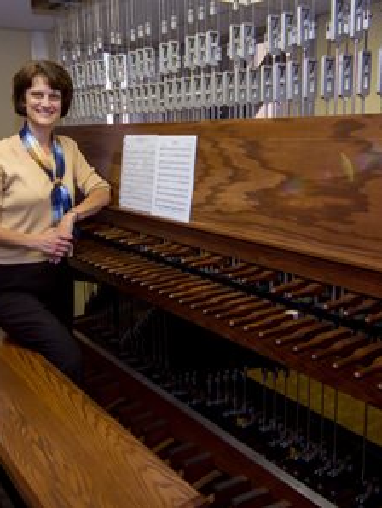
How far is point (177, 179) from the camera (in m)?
1.812
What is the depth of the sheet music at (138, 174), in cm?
199.8
